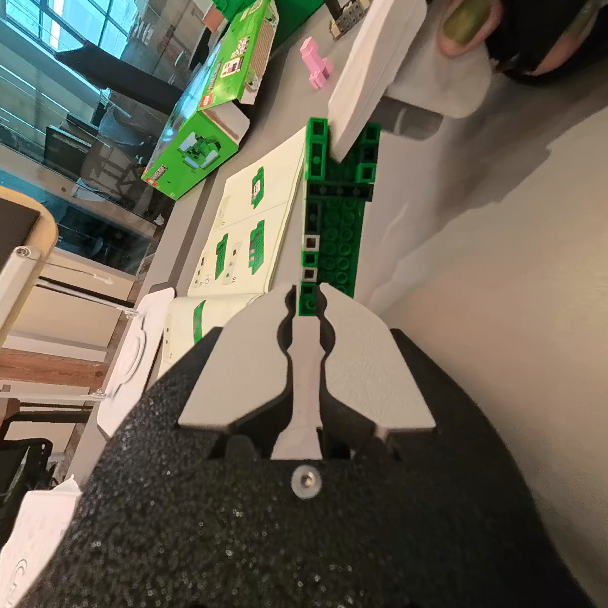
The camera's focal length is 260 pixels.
How much depth separates the spot at pixel (535, 337) from the spot at pixel (47, 388), in centimeters? -> ~263.6 cm
how far between the spot at pixel (535, 337) and the spot at pixel (35, 78)
In centimeters, please. -> ~694.7 cm
Say which is more distant from the camera: the spot at pixel (333, 433) or the spot at pixel (383, 163). -> the spot at pixel (383, 163)
Please tell me the depth of the spot at pixel (35, 78) as seen from the camera. In centimeters, please. -> ~408.5 cm
how far away is the spot at pixel (513, 236) from the camera in this shot
In centimeters, please. -> ~12.5 cm
distance camera the spot at pixel (110, 407)
In centimeters, please. -> ~40.1 cm
Let me check the distance from the spot at pixel (110, 407) to the spot at pixel (47, 388). In centimeters, please. -> ~347.7 cm
Estimate the true distance between the spot at pixel (513, 236) and the spot at pixel (333, 433). In centimeters, please. -> ~12.7 cm
